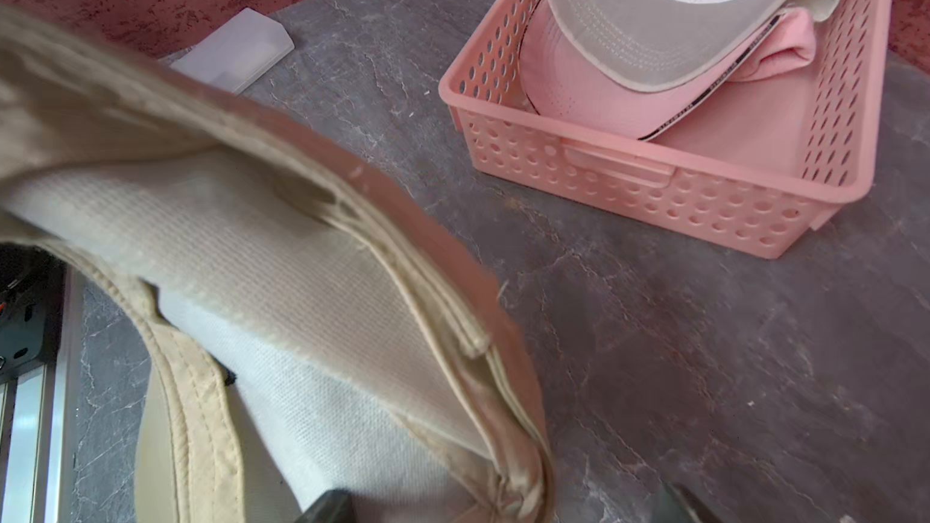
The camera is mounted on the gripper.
Is the pink basket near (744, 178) at a distance of less than 85 mm from the tips of the gripper fingers? Write 1 for yes and 0 for no.
0
offset fingertips→the brim near (652, 40), gripper frame, all three axes
Use mm. Roughly is fine.
Right: 121 mm; up: 103 mm; forward: 310 mm
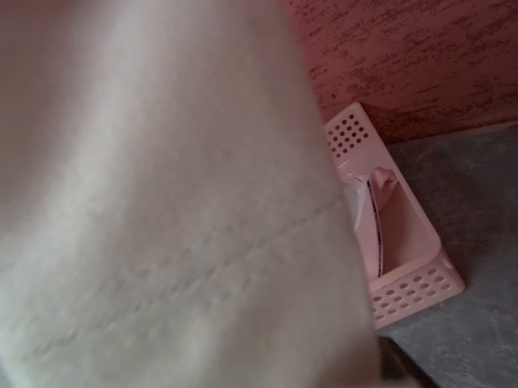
Is the pink basket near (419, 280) at a distance of less than 100 mm from the tips of the gripper fingers? Write 1 for yes and 0 for no.
0
